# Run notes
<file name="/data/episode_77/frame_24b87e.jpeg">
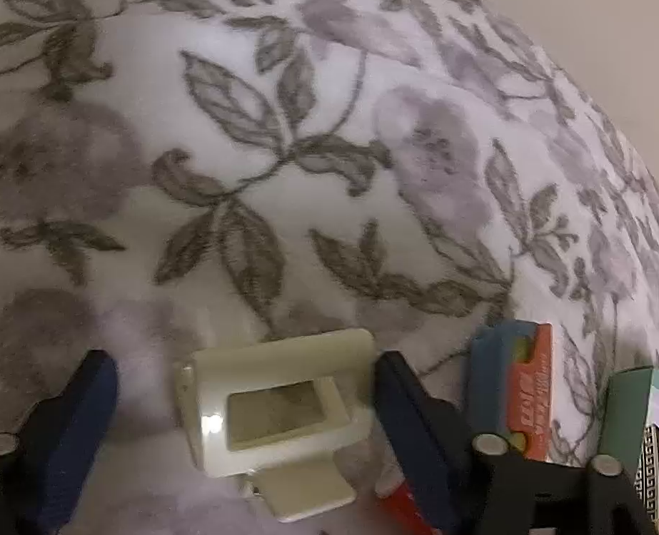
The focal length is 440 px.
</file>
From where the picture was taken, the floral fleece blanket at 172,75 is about fifteen centimetres away.
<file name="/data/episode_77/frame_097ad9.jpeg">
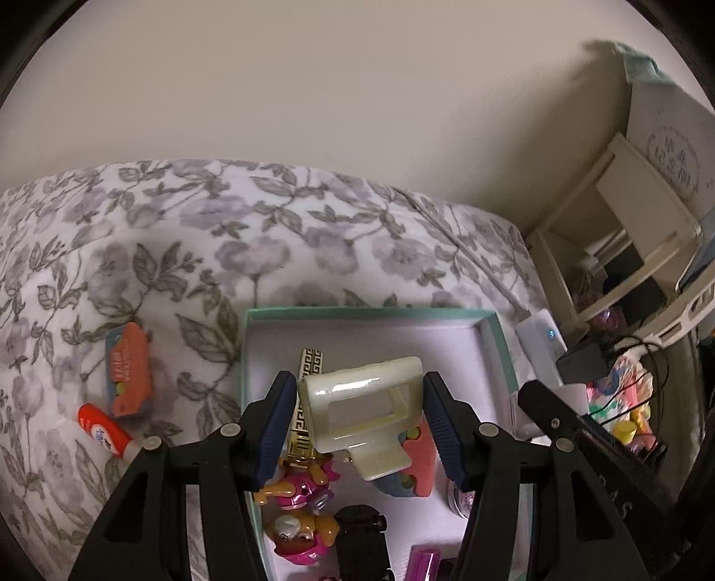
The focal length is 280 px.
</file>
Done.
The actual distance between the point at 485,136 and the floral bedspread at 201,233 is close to thirty-eight centimetres.
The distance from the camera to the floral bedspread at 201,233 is twenty-three centimetres.
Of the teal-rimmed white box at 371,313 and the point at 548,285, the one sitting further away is the point at 548,285.
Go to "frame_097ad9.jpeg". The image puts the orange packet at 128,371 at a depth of fourteen centimetres.
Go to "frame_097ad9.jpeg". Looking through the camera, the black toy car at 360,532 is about thirteen centimetres away.
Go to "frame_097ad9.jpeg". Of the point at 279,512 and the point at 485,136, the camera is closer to the point at 279,512.
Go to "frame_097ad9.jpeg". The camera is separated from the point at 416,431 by eighteen centimetres.
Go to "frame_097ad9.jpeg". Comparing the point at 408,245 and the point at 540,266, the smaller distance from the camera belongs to the point at 408,245.
